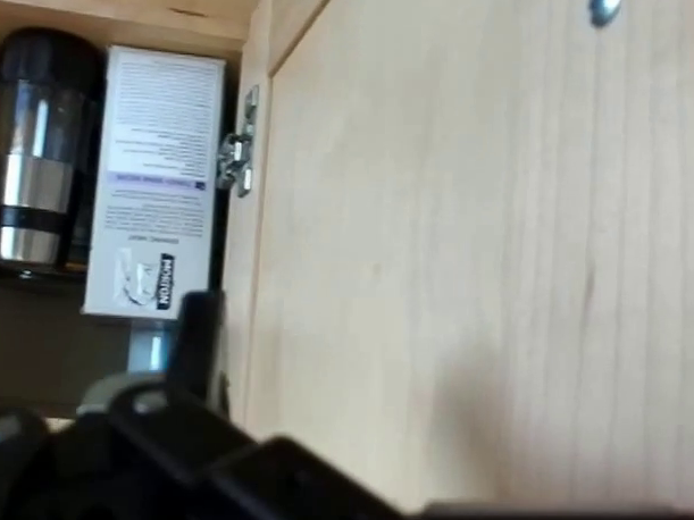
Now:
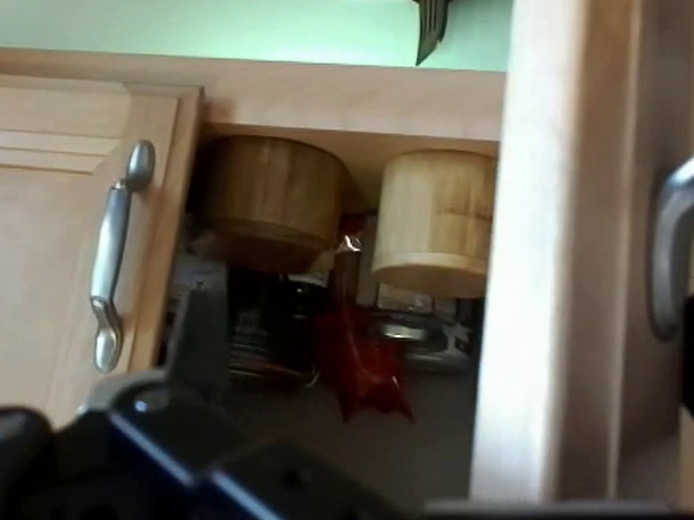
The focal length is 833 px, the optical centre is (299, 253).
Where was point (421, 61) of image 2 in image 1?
out of view
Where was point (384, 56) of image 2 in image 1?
out of view
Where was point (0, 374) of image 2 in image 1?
out of view
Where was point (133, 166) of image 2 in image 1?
out of view
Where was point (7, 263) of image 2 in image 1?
out of view
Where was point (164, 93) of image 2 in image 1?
out of view
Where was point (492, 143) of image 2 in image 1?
out of view
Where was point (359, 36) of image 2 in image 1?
out of view
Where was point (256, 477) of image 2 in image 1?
on the gripper
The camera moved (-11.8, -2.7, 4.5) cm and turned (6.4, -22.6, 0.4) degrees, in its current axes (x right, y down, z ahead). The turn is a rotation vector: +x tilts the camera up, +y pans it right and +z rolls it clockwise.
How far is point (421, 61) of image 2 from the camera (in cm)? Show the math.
Same point in image 1: out of view, so can't triangulate
Depth ~ 79.0 cm
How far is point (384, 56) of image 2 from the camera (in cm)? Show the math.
Same point in image 1: out of view, so can't triangulate
Depth ~ 82.2 cm
